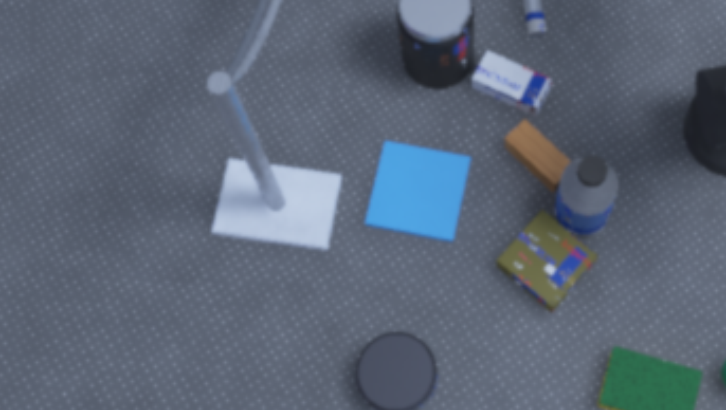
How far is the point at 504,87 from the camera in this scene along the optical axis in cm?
146.6

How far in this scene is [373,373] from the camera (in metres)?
1.376

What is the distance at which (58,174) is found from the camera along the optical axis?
59.37 inches

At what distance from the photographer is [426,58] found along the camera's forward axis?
1.412 metres

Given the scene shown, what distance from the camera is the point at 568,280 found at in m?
1.394

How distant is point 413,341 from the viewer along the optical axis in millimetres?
1382

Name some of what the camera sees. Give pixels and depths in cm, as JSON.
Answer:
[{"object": "box", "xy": [547, 261], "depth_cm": 140.2}, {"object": "tile", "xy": [418, 191], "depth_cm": 145.7}, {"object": "block", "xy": [536, 155], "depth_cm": 143.5}, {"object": "bottle", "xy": [585, 195], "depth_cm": 132.2}]

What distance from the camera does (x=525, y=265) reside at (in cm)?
140.3

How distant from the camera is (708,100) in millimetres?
1351
